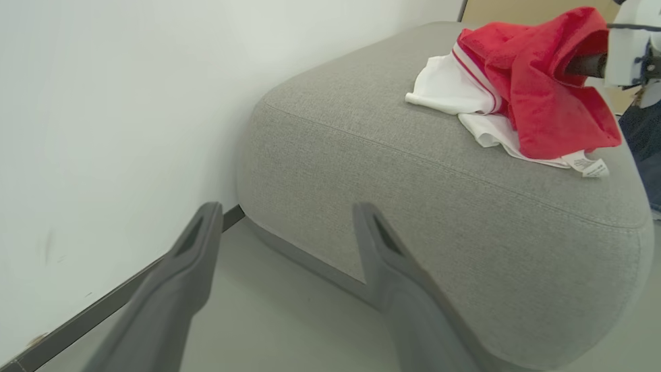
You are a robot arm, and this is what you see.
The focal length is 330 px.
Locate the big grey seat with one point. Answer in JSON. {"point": [402, 187]}
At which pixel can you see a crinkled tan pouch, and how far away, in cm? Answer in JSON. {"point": null, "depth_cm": null}
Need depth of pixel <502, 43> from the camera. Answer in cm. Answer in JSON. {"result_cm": 39.8}
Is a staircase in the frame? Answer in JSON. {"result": false}
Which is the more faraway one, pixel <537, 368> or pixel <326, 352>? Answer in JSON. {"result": "pixel <326, 352>"}
